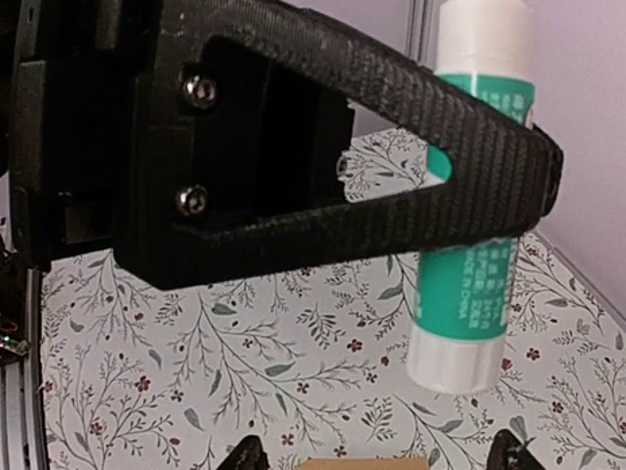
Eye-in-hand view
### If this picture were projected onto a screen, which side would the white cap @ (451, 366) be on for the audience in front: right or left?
Right.

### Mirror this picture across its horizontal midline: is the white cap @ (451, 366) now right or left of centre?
Right.

